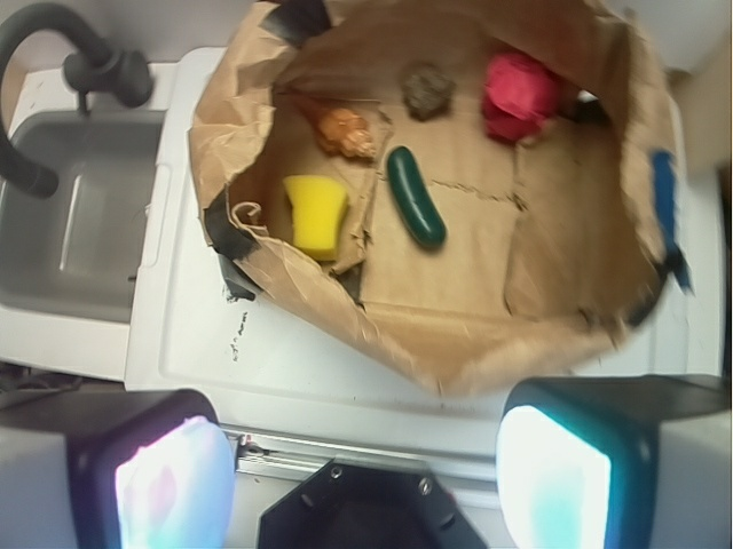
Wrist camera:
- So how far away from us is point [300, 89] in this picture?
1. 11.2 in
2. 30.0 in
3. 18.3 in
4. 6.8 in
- 1
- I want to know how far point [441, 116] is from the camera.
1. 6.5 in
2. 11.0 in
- 2
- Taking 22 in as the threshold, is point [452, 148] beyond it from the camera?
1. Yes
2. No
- 2
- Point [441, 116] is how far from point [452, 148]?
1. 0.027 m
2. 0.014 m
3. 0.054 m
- 1
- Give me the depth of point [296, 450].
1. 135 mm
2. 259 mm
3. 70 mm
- 2
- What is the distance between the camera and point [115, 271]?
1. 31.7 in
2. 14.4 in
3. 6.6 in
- 2
